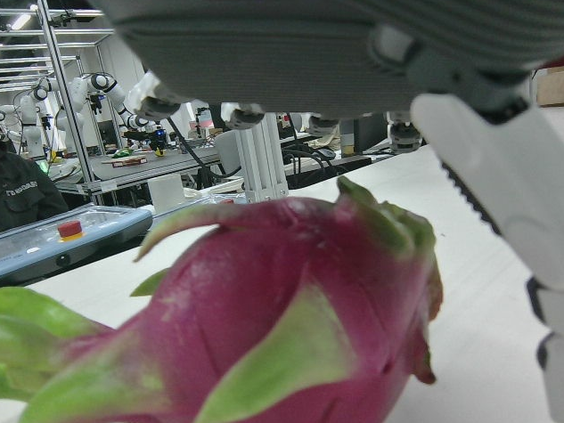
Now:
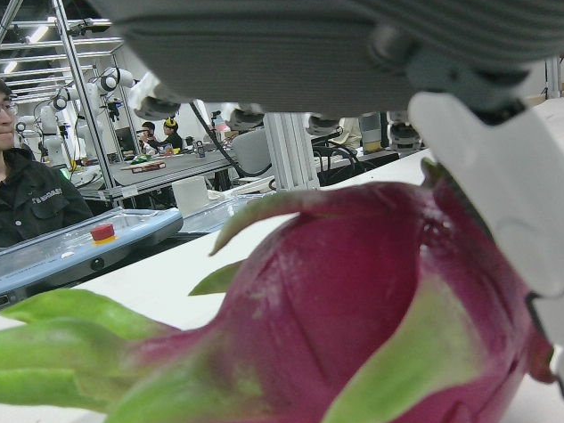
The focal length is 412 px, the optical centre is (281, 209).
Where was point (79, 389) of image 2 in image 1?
[11, 382]
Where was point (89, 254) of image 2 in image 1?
[55, 250]
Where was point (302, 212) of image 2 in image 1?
[219, 224]
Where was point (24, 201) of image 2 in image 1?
out of view
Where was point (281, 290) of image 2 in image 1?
[189, 296]
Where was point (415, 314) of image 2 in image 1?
[288, 321]
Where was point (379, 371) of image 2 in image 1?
[248, 369]
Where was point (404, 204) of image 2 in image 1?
[305, 221]
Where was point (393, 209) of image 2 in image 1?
[294, 226]
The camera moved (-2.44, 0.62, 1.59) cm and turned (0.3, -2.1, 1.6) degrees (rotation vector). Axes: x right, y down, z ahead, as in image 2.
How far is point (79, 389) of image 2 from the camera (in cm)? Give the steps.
In image 1: (11, 382)
Lens distortion: small
With the camera's turn undone = (11, 382) rotated by (-0.3, 2.1, -1.6) degrees = (36, 388)
Disparity in x = 36 − 79 = -43 px
Pixels from centre = 36 − 281 = -245 px
Depth = (focal length × move right − pixels from centre × move ahead) / disparity = (412 × (-2.44) − (-245) × 1.59) / (-43) = (-1005.28 − (-389.55)) / (-43) = -615.73 / (-43) = 14.3 cm
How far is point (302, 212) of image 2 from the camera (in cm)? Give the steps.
In image 1: (219, 224)
Lens distortion: small
With the camera's turn undone = (219, 224) rotated by (-0.3, 2.1, -1.6) degrees = (235, 228)
Disparity in x = 235 − 302 = -67 px
Pixels from centre = 235 − 281 = -46 px
Depth = (focal length × move right − pixels from centre × move ahead) / disparity = (412 × (-2.44) − (-46) × 1.59) / (-67) = (-1005.28 − (-73.14)) / (-67) = -932.14 / (-67) = 13.9 cm
